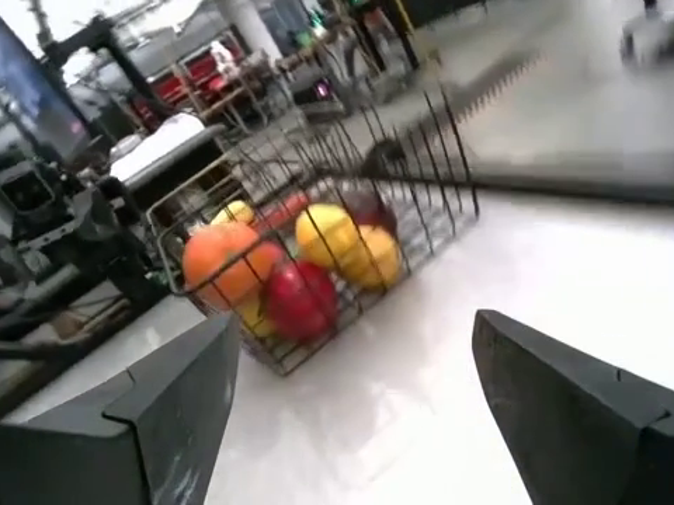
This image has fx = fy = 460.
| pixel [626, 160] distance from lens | 1.915 metres. |
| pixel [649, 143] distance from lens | 1.932 metres. |
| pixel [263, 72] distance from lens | 5.255 metres. |
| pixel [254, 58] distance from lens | 5.236 metres. |
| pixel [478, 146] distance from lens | 2.741 metres. |
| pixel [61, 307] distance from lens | 0.949 metres. |
